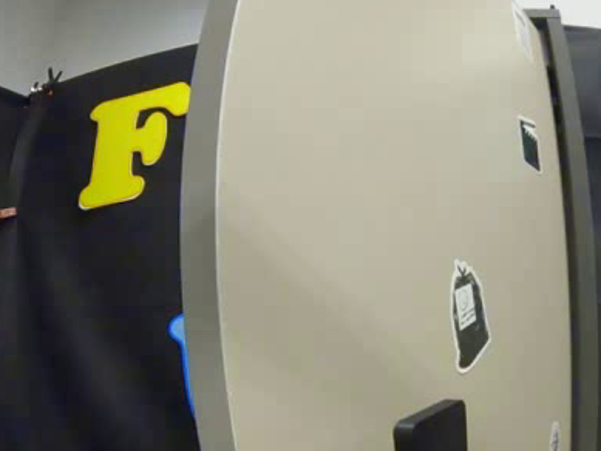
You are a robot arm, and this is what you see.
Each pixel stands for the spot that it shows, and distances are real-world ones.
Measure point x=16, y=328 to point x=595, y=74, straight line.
130.5 cm.

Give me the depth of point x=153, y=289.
93.0 cm.

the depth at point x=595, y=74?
89.8 cm.

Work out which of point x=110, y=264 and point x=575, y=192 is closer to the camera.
Point x=575, y=192.

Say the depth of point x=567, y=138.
41.9 cm.

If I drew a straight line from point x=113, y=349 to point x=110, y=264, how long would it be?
18.5 cm.

